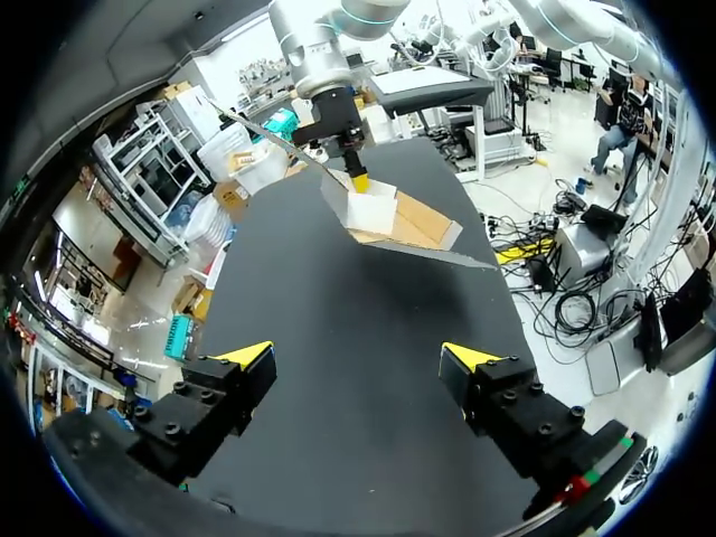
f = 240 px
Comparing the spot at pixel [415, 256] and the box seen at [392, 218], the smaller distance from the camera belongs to the box seen at [392, 218].
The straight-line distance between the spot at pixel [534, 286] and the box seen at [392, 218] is 1.03 m.
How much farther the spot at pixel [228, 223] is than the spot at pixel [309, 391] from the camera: 1.59 m.
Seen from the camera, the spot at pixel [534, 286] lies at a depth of 0.88 m.
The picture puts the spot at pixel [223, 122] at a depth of 2.94 m.
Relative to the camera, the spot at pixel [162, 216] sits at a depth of 2.19 m.
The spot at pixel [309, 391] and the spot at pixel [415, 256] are 0.30 m apart.
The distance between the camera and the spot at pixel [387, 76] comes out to 1.56 m.
